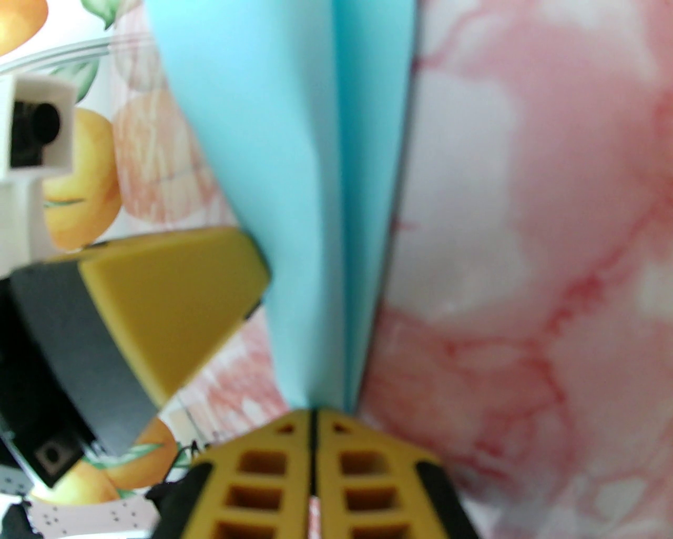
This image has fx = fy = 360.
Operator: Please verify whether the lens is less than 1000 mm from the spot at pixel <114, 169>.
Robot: yes
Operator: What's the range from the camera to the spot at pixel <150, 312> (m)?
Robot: Around 0.06 m.
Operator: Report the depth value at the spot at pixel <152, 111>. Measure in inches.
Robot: 8 in from the camera.
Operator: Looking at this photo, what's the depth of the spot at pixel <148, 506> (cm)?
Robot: It's roughly 33 cm from the lens.
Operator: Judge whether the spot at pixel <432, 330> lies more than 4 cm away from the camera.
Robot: yes
